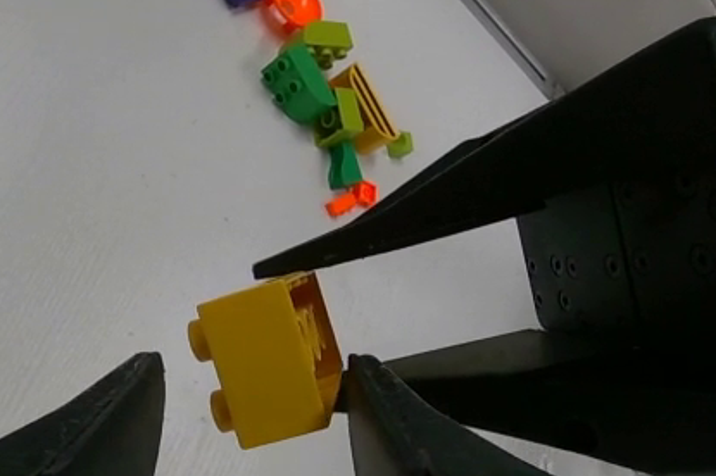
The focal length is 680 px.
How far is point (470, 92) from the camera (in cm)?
61.6
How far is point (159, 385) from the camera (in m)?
0.149
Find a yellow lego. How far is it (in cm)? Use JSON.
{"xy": [266, 335], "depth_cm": 13.6}
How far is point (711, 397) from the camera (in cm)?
11.4
